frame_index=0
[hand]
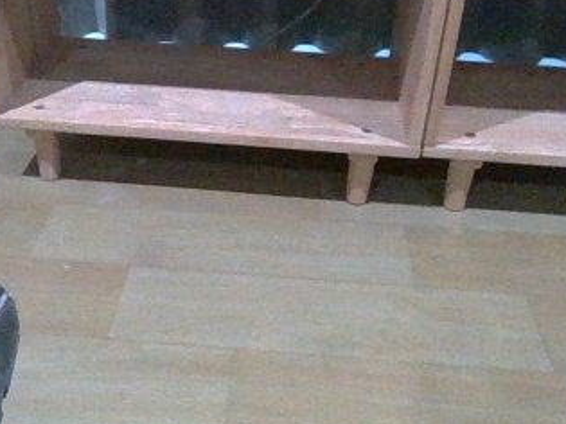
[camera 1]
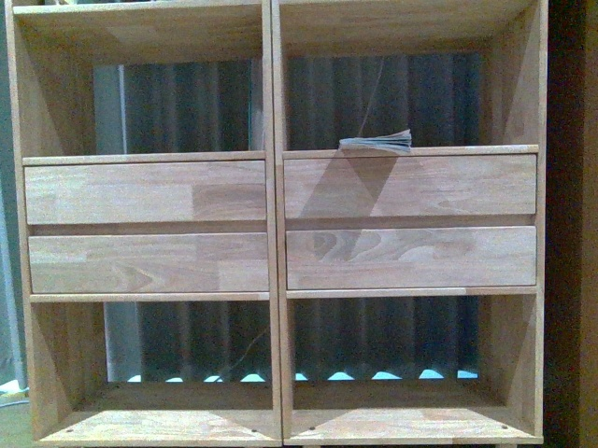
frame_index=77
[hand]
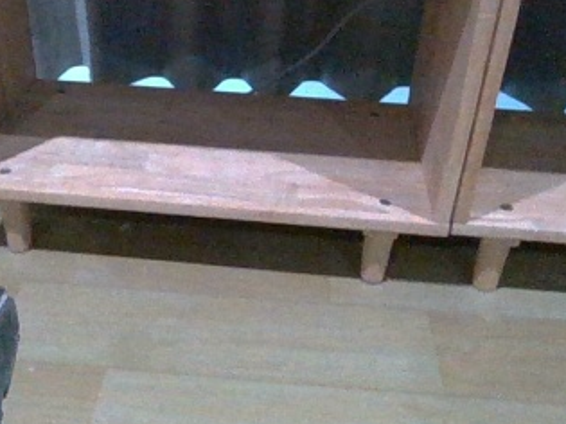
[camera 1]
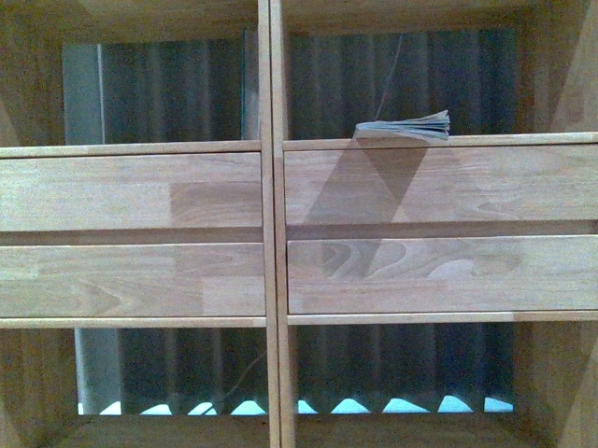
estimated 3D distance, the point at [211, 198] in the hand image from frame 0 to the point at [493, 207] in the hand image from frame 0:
40.5cm
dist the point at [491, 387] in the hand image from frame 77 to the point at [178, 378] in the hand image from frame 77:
33.3cm
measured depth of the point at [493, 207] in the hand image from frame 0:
105.1cm
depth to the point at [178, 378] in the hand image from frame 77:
76.9cm
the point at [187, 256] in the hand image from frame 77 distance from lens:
91.9cm
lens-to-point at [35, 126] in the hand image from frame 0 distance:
96.8cm
